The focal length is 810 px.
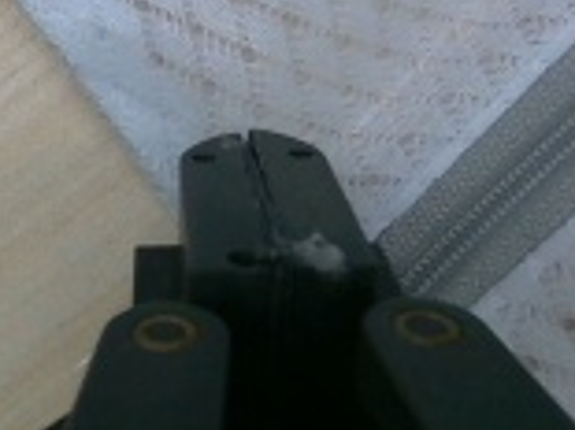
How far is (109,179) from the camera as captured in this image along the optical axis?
11.7cm

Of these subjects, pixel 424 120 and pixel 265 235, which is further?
pixel 424 120

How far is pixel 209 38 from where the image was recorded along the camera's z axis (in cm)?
11.6

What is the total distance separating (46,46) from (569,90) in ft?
0.253

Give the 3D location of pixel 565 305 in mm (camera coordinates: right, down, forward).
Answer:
(40, 13, 125)

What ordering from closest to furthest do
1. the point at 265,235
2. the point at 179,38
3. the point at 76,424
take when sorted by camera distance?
1. the point at 76,424
2. the point at 265,235
3. the point at 179,38

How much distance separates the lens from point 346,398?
0.269 ft

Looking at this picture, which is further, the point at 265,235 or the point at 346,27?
the point at 346,27

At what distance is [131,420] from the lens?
0.196 feet

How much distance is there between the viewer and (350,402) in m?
0.082

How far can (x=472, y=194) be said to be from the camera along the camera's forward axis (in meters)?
0.122

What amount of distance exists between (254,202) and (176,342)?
0.86 inches

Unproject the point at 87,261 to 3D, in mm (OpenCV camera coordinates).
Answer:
(-30, 7, 118)

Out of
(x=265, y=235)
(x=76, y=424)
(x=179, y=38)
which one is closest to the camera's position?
(x=76, y=424)

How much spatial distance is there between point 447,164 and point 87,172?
0.053 m

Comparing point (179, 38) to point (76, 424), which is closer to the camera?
point (76, 424)

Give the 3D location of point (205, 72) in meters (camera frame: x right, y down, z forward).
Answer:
(-0.012, -0.021, 0.117)

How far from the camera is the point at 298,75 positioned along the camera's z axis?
118 millimetres

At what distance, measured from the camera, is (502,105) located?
12.2cm

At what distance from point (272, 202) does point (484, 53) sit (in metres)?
0.051

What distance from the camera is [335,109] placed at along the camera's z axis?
11.9cm
